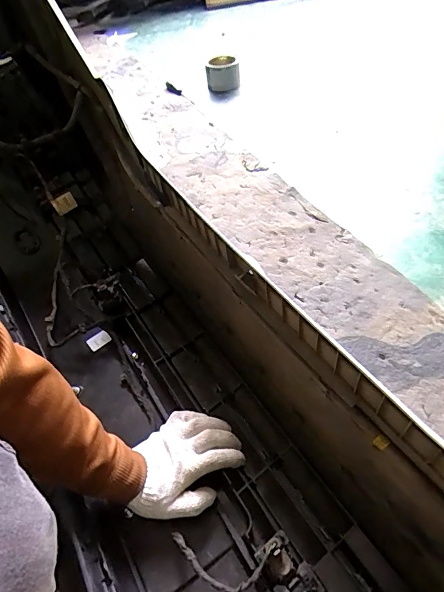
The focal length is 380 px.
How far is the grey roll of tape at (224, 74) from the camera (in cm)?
142.5
